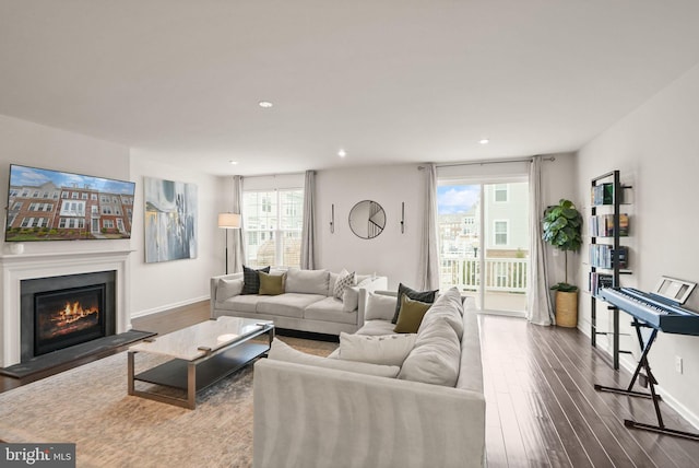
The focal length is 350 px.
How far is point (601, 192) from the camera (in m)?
3.62
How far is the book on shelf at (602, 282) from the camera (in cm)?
378.1
